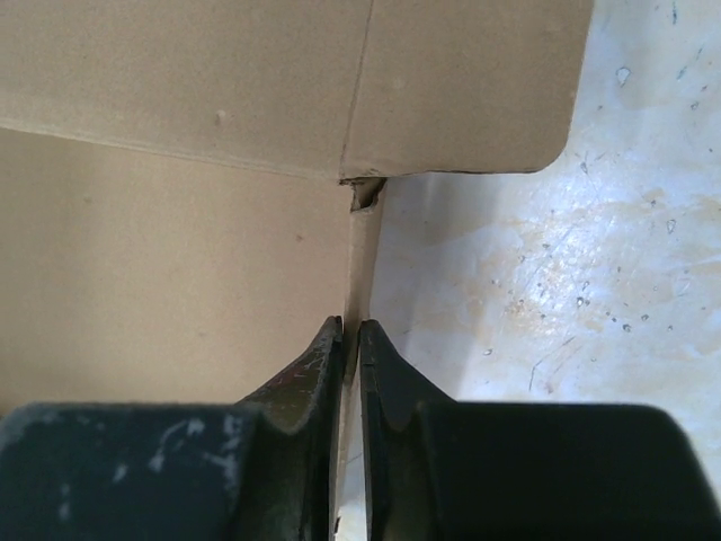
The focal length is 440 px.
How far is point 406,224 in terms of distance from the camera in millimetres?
183

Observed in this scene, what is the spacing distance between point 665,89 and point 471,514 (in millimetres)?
168

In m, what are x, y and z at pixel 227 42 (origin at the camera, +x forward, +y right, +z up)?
(0.116, -0.035, 0.062)

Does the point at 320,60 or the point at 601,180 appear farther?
the point at 601,180

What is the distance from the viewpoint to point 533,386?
0.628 feet

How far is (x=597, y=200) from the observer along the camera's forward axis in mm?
163

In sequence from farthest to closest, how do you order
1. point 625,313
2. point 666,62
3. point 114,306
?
point 114,306, point 625,313, point 666,62

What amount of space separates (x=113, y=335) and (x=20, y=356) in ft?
0.232

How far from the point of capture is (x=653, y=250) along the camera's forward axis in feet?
0.536

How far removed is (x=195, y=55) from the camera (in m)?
0.118

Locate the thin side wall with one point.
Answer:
(363, 259)

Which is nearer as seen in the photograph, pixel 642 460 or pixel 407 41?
pixel 642 460

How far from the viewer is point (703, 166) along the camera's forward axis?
15.1 centimetres

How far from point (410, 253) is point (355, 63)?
3.48 inches

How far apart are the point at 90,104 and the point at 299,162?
64mm

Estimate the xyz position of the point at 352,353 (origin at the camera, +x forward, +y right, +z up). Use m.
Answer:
(0.144, -0.003, -0.026)

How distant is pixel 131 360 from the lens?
240 millimetres

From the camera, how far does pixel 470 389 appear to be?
19.9 cm
